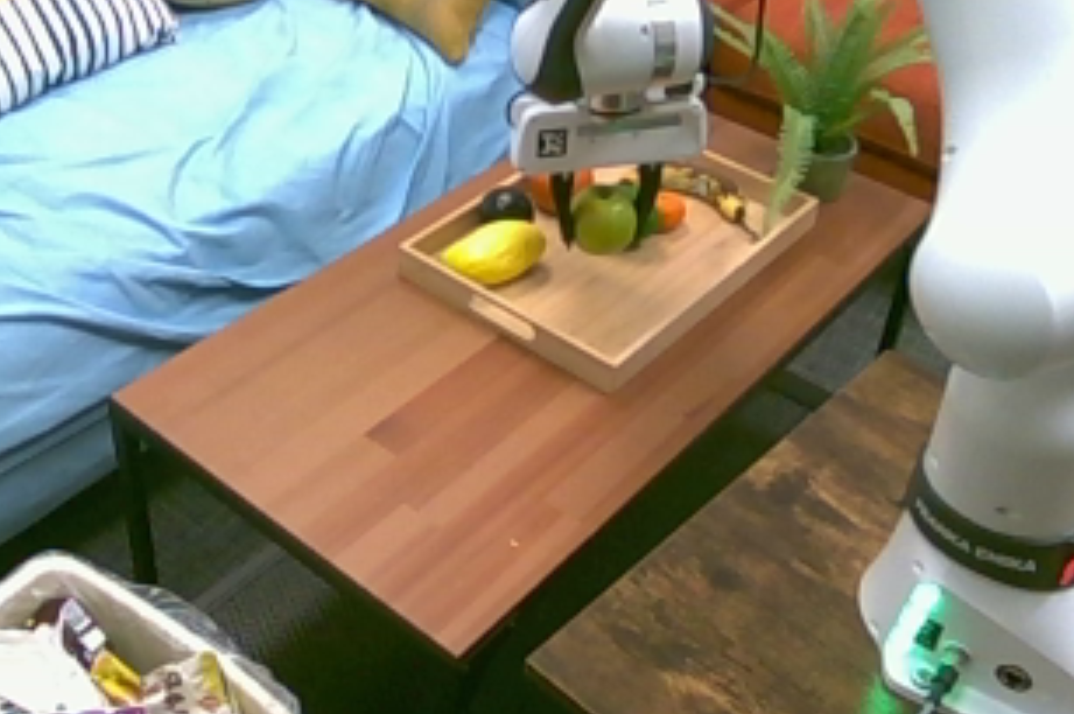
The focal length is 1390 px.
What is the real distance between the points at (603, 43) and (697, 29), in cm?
9.0
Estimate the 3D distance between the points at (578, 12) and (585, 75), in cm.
7.1
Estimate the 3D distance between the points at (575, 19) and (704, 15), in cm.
13.8
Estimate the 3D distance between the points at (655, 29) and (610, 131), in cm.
19.4
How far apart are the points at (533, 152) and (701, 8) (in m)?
0.239
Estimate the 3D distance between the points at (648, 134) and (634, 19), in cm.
21.2
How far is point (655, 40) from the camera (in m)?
1.206
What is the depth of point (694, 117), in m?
1.385
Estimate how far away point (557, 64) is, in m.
1.190
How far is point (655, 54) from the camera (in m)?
1.210
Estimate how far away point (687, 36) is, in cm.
121.2
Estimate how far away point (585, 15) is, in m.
1.143
